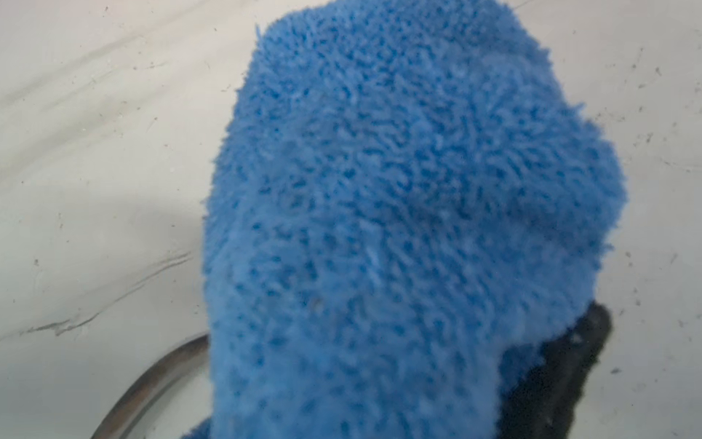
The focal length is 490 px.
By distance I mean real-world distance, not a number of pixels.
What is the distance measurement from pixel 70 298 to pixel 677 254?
0.31 m

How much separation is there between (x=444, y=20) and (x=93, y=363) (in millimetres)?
271

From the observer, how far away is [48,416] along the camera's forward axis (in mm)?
276

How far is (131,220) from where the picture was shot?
0.30 m

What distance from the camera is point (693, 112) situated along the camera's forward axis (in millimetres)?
205

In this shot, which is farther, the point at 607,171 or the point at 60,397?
the point at 60,397

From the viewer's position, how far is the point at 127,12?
1.181ft

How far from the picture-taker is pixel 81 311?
11.38 inches

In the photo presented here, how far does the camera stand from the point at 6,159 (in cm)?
35.7

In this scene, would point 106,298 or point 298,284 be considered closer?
point 298,284

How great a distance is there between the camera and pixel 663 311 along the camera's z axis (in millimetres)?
192

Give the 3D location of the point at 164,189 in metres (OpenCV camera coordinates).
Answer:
(-0.114, -0.018, 0.294)

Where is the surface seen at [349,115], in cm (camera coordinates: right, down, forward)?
(0.0, -1.4, 7.0)

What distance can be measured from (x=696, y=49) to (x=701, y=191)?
61 mm

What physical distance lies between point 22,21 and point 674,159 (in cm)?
49.5

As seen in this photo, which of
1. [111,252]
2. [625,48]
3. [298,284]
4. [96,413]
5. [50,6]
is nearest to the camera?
[298,284]

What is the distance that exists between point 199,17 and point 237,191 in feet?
0.98

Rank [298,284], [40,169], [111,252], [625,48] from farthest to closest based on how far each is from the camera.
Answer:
1. [40,169]
2. [111,252]
3. [625,48]
4. [298,284]

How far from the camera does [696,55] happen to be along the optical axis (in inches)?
8.28

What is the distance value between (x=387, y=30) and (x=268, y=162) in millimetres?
30

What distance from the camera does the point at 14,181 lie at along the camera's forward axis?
0.34 m

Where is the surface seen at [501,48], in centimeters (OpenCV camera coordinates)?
(2.5, -2.7, 7.9)

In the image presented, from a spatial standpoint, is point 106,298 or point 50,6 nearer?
point 106,298
